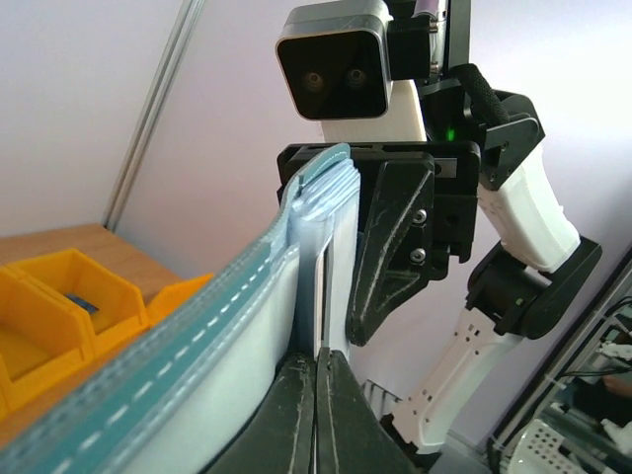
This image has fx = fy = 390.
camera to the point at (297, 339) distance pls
11cm
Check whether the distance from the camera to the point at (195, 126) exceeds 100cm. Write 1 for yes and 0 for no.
0
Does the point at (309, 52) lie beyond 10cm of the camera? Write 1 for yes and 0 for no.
1
